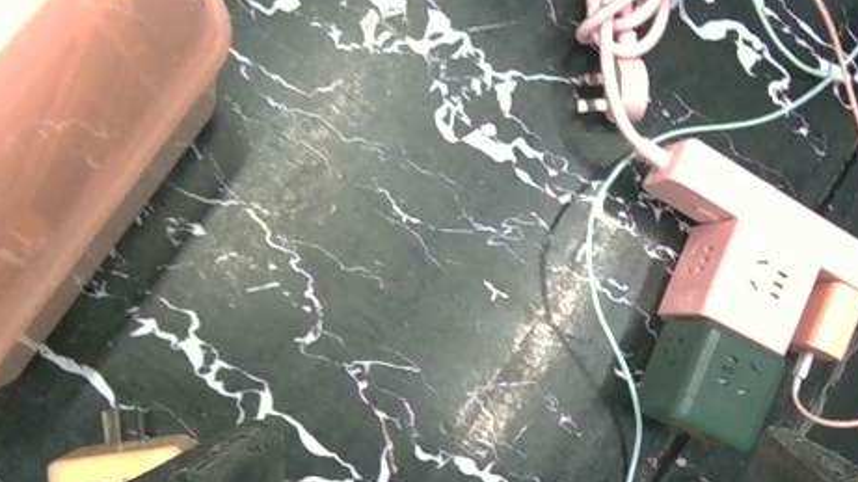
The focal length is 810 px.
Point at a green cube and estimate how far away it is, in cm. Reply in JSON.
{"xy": [713, 376], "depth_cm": 42.8}
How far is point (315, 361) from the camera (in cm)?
44.0
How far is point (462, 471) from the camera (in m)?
0.462
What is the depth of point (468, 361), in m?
0.462
